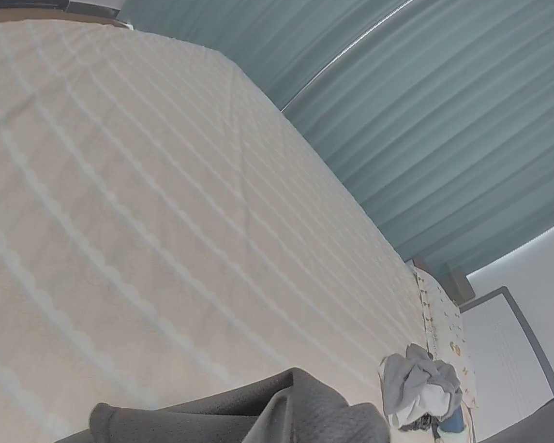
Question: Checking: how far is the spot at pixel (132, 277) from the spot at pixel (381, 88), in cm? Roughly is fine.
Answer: 154 centimeters.

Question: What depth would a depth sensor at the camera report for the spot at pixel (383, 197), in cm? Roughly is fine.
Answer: 155 centimeters.

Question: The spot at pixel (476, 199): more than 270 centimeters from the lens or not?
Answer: No.

